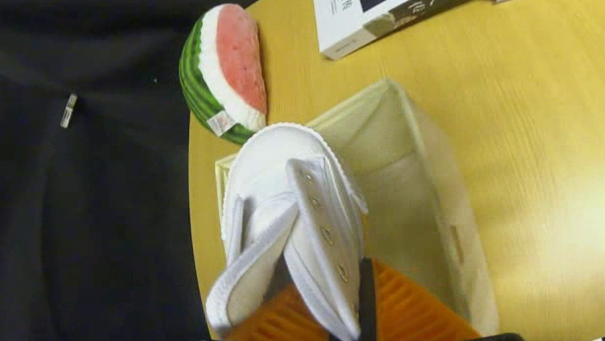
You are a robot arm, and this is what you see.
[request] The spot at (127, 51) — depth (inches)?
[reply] about 28.2 inches
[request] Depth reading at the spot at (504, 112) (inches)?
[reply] about 12.4 inches
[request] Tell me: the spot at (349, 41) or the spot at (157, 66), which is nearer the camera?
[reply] the spot at (349, 41)
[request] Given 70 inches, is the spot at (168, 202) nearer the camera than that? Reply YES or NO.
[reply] YES
